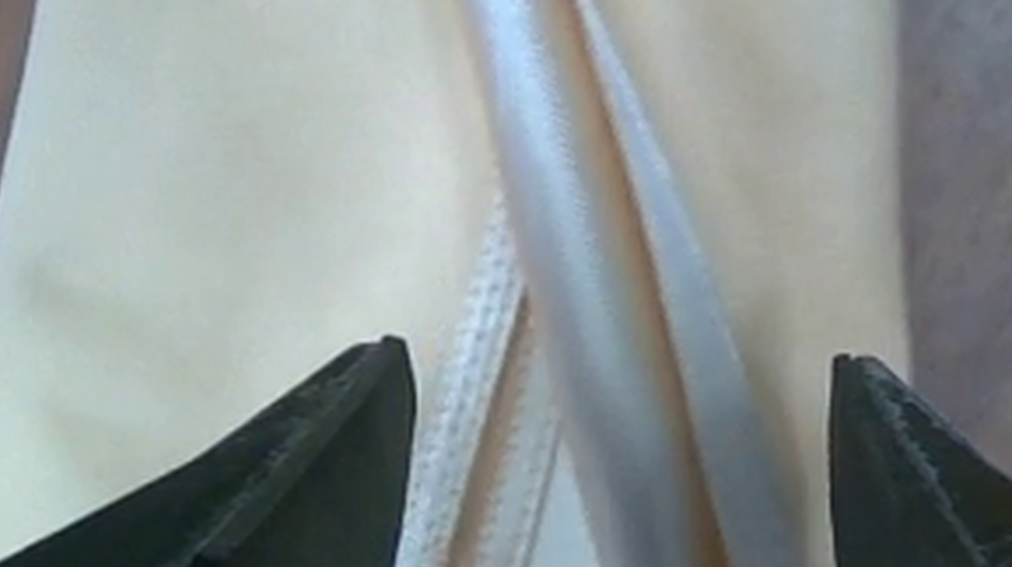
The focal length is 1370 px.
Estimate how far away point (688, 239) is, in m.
0.173
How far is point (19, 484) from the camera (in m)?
0.181
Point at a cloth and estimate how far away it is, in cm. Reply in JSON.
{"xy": [260, 145], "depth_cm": 18.0}
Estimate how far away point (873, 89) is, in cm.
17.5
